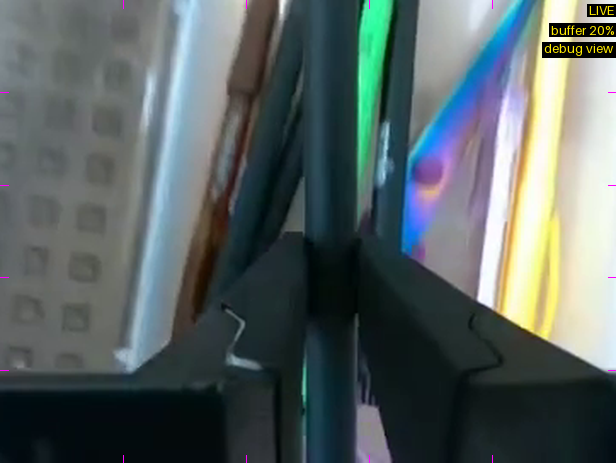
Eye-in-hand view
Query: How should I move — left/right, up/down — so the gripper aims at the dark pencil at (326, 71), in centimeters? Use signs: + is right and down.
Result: (-0.2, -3.7)
